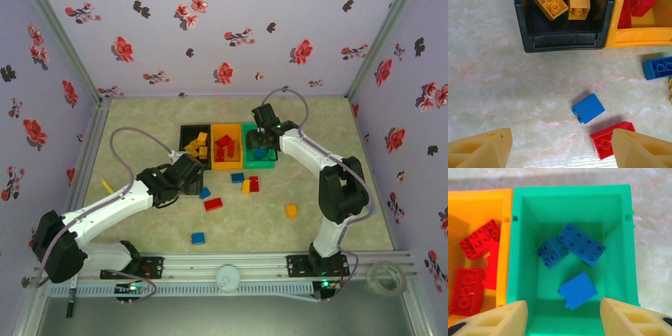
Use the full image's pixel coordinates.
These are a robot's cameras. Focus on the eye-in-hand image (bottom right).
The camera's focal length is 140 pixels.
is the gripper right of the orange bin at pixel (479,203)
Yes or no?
yes
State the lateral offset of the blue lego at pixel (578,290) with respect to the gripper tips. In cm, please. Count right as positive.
2.0
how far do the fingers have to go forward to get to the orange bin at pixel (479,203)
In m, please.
0.097
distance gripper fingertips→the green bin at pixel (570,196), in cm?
10.6
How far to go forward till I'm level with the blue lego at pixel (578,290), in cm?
6.3
